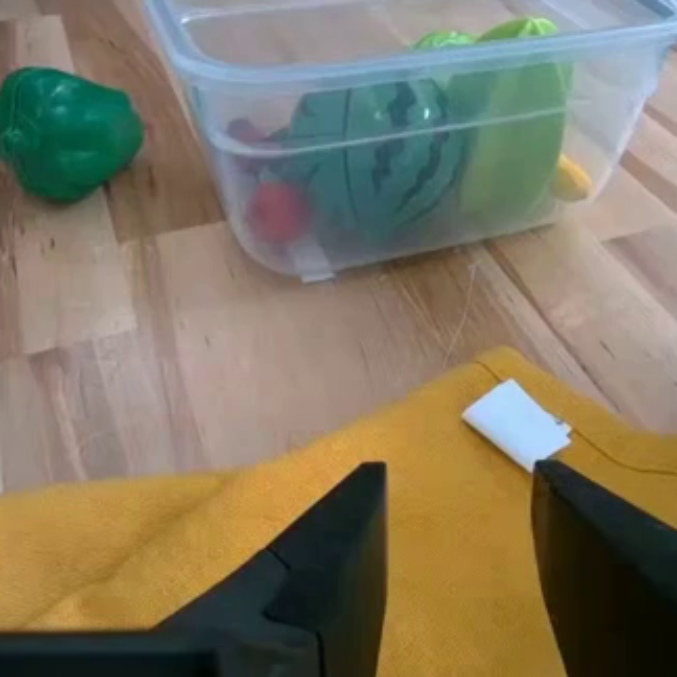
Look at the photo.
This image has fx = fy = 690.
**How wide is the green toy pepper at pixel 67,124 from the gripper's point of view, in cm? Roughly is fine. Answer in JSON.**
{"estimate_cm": 5}

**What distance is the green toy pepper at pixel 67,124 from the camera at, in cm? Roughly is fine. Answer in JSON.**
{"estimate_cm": 25}

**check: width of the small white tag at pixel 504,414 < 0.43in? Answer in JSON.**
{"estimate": false}

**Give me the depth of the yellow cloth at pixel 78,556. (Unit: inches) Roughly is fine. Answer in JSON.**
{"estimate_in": 6}

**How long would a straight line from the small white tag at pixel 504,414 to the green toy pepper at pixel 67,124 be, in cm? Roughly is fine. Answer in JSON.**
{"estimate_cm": 19}

